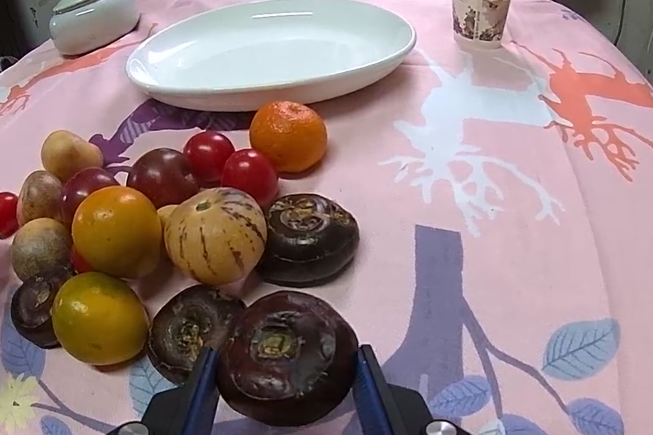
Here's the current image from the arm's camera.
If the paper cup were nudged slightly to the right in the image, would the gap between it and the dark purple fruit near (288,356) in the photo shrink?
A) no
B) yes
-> A) no
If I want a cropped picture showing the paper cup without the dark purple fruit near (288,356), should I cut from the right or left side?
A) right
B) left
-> B) left
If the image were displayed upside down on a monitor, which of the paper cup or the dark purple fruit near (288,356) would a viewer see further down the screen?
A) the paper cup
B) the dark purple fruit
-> A) the paper cup
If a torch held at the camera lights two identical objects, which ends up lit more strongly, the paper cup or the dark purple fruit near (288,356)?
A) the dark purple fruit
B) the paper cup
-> A) the dark purple fruit
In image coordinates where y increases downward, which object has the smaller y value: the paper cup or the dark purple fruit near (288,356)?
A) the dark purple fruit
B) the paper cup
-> B) the paper cup
